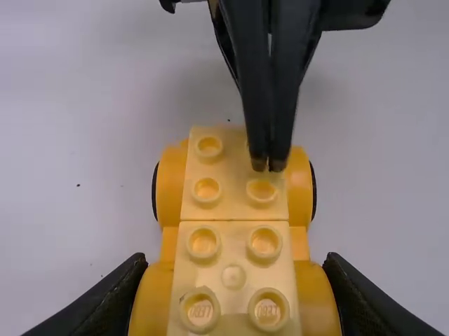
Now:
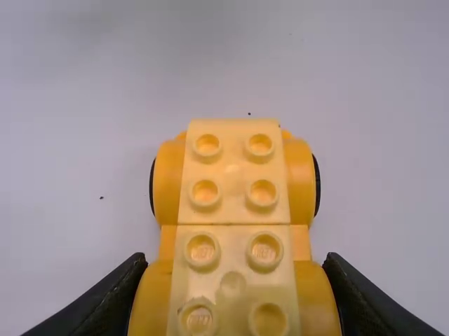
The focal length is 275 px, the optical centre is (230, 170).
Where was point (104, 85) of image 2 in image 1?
[95, 82]
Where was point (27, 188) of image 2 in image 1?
[6, 169]
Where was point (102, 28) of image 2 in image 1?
[101, 33]
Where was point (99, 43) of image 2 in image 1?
[96, 45]
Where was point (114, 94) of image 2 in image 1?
[103, 91]
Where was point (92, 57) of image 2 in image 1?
[88, 57]
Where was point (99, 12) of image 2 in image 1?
[101, 19]
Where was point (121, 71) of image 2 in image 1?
[113, 72]
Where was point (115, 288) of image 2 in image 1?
on the gripper
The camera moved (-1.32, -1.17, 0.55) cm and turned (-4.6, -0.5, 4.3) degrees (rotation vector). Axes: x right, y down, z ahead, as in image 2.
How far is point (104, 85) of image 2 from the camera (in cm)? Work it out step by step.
In image 1: (95, 82)
Lens distortion: small
With the camera's turn undone = (95, 82) rotated by (4.6, 0.5, -4.3) degrees = (87, 68)
Shift in x = 87 − 104 = -17 px
Pixels from centre = 87 − 230 = -143 px
Depth = (focal length × move right − pixels from centre × move ahead) ÷ shift = (275 × (-1.32) − (-143) × 0.55) ÷ (-17) = (-363 − (-78.65)) ÷ (-17) = -284.35 ÷ (-17) = 16.7 cm
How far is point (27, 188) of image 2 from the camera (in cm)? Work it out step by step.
In image 1: (6, 169)
Lens distortion: small
With the camera's turn undone = (6, 169) rotated by (4.6, 0.5, -4.3) degrees = (9, 164)
Shift in y = 164 − 188 = -24 px
Pixels from centre = 164 − 170 = -6 px
Depth = (focal length × move down − pixels from centre × move ahead) ÷ shift = (275 × (-1.17) − (-6) × 0.55) ÷ (-24) = (-321.75 − (-3.3)) ÷ (-24) = -318.45 ÷ (-24) = 13.3 cm
